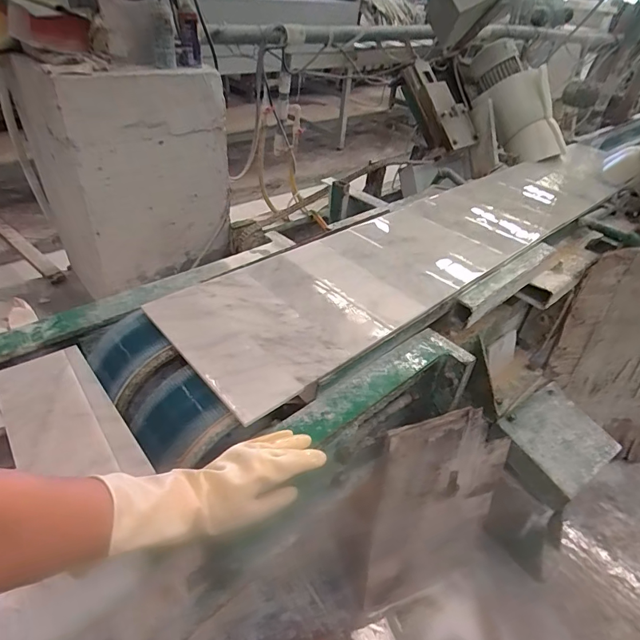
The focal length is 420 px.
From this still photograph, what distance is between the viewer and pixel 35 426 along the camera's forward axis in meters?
0.58

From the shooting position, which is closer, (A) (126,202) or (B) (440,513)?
(B) (440,513)

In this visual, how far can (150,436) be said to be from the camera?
583mm

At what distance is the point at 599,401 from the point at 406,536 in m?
0.74

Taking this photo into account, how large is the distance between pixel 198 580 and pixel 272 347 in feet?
1.09

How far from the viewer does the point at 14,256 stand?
6.572 ft

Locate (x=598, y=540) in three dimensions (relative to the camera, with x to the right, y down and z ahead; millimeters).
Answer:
(780, 617, 1184)

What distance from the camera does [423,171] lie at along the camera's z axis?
144.1cm

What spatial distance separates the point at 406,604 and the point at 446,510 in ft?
1.03

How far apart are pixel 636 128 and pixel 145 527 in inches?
88.62

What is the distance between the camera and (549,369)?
3.865ft

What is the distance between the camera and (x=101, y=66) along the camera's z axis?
1297 millimetres

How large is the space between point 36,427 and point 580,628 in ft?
4.12

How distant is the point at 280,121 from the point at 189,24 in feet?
3.21

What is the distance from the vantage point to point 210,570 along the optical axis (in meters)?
0.58

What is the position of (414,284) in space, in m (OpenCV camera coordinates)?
(0.180, -0.067, 0.809)

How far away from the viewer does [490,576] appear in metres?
1.07

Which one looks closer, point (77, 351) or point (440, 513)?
point (77, 351)

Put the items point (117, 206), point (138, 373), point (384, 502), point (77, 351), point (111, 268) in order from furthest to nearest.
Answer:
1. point (111, 268)
2. point (117, 206)
3. point (384, 502)
4. point (77, 351)
5. point (138, 373)

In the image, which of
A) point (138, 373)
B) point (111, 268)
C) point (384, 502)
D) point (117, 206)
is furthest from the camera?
point (111, 268)

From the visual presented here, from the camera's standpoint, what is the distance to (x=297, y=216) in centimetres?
218.8

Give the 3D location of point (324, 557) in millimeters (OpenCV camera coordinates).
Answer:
(13, 614, 1094)

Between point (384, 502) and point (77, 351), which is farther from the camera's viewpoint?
point (384, 502)
